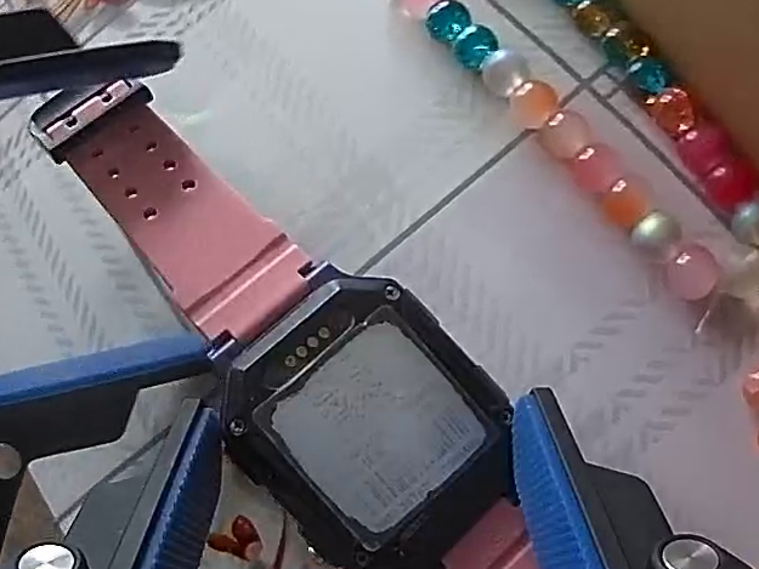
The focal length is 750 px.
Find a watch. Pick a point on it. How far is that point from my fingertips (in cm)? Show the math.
Where the fingertips would meet: pixel (385, 444), depth ≈ 12.9 cm
Watch: pixel (400, 430), depth ≈ 13.2 cm
Forward = object depth − fingertip depth = 13.2 − 12.9 = 0.3 cm
Right of the fingertips ≈ 0.3 cm
Down from the fingertips ≈ -0.2 cm
Total distance = √(forward² + right² + down²) = √(0.3² + 0.3² + (-0.2)²) = 0.5 cm
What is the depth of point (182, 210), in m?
0.155
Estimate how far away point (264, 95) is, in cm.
22.2
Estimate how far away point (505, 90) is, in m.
0.201
